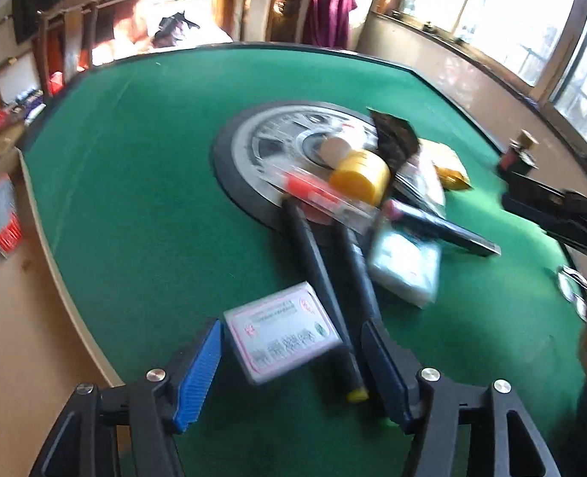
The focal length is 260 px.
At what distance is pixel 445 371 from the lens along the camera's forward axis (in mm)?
144

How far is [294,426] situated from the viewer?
4.58 inches

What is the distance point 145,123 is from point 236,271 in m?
0.22

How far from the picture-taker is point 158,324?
0.14 meters

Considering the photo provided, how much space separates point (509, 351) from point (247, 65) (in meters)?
0.53

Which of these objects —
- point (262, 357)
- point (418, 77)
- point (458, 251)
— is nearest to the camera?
point (262, 357)

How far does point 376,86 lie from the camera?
41.4 cm

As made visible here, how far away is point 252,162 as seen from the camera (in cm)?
22.6

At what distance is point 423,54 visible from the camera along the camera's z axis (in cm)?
117.6

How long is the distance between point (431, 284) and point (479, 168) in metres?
0.28

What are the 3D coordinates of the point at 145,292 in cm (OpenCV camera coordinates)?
(-9.4, 3.3, 14.5)

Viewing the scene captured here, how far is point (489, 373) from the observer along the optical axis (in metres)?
0.14

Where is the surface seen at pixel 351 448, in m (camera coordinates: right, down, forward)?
(0.033, 0.118, 0.111)

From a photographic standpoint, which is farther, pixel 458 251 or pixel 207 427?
pixel 458 251

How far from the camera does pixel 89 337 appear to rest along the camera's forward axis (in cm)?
11.9

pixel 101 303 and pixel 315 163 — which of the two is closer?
pixel 101 303

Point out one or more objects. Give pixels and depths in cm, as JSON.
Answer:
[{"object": "green table", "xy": [132, 171], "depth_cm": 20.1}, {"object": "white box", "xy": [282, 333], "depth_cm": 10.5}]

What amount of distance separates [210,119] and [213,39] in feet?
5.30
